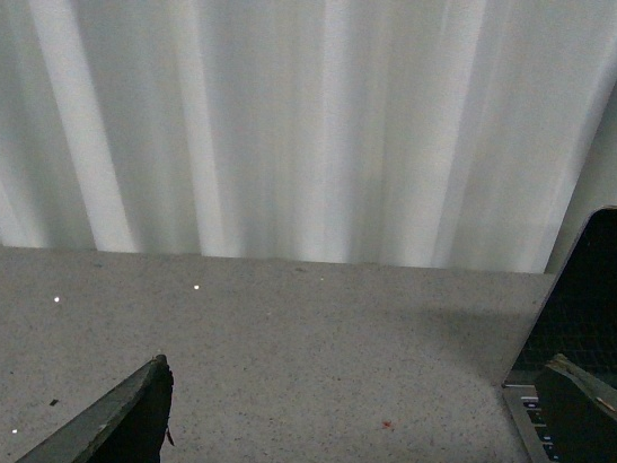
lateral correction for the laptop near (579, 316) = right
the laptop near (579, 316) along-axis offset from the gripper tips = 23.4 cm
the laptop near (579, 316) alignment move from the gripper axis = 21.7 cm right, then 14.9 cm down
